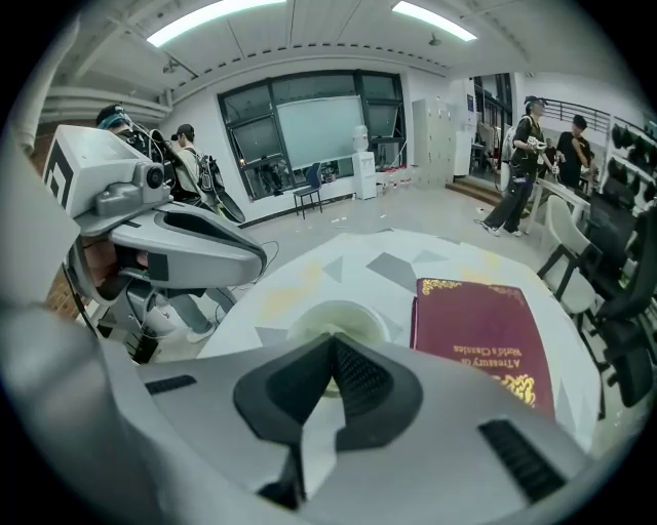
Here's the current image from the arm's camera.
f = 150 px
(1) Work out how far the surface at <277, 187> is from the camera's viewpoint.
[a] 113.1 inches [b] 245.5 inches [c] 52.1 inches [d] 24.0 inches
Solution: a
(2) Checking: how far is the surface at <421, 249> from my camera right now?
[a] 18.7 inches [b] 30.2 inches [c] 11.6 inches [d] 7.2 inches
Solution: c
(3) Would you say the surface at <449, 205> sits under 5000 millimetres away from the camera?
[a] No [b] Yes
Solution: b
